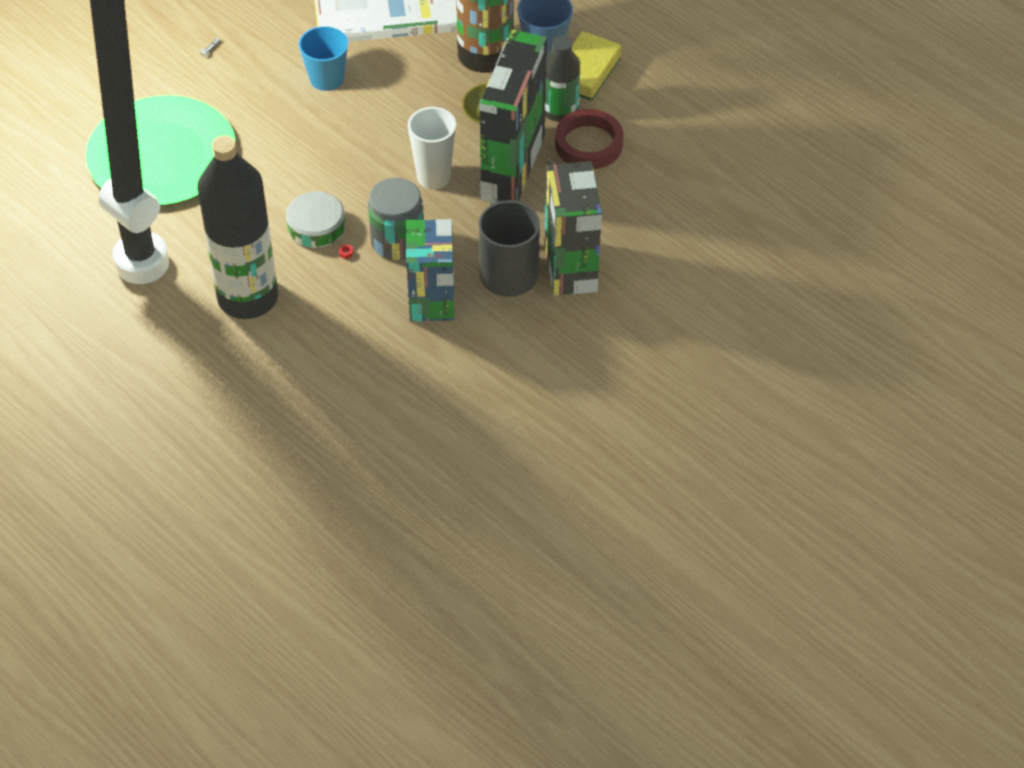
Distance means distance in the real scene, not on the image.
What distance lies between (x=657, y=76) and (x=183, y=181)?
29.39 inches

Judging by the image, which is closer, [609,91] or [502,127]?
[502,127]

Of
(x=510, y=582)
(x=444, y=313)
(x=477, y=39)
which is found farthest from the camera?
(x=477, y=39)

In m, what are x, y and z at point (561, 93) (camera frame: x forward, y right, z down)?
(3.062, 0.074, -0.435)

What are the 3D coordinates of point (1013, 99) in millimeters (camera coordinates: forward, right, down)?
(3143, 770, -437)

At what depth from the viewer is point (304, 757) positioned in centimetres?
247.9

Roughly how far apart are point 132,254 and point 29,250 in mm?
176

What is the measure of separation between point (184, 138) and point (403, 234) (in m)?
0.42

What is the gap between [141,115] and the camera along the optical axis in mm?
3103

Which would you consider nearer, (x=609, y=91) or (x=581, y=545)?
(x=581, y=545)

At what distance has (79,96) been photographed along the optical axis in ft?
10.30

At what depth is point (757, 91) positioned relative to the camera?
10.340 ft

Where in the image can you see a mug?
[509,248]

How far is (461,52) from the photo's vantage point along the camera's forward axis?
3165 mm

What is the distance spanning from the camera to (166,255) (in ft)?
9.57

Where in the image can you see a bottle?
(237, 233)

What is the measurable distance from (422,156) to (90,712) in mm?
945

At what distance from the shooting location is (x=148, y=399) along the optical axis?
9.179 feet

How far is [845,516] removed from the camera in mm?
2688
